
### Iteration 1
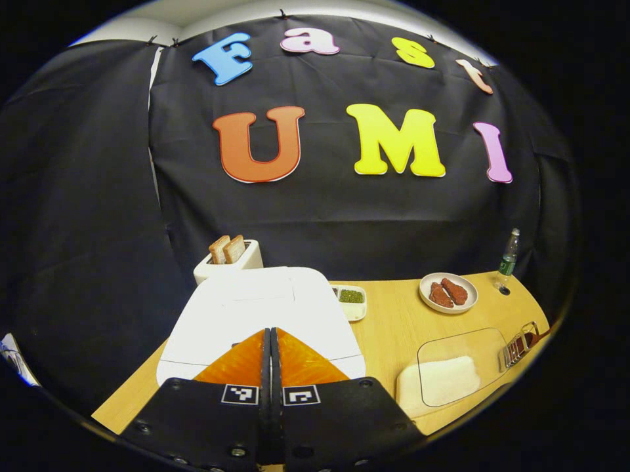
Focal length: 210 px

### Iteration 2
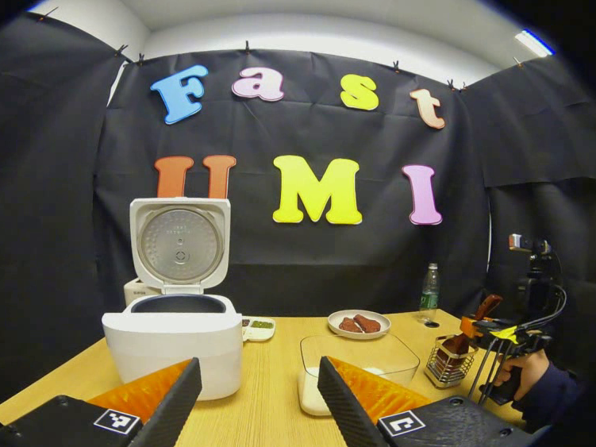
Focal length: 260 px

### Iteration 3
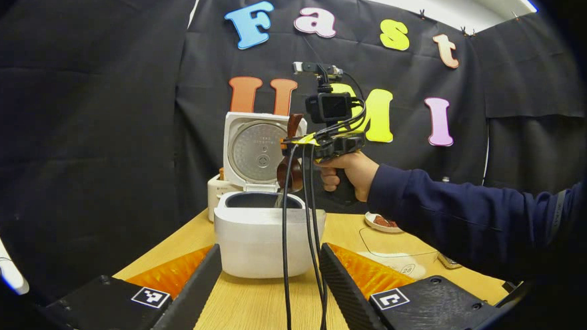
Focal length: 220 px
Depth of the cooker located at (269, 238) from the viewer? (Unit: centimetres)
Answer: 34.6 cm.
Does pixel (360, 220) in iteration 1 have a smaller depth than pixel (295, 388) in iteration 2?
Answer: No.
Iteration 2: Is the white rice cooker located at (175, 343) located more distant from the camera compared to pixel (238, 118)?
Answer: No.
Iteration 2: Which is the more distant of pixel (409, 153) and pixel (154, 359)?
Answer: Pixel (409, 153).
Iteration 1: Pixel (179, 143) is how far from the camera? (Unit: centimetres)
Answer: 54.2 cm.
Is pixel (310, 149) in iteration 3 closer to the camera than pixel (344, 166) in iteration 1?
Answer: Yes.
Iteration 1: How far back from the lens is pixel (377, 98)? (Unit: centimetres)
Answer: 54.3 cm.
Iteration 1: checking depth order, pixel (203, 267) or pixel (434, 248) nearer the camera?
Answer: Pixel (203, 267).
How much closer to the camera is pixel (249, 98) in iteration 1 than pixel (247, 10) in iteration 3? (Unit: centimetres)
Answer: 26.9 cm.
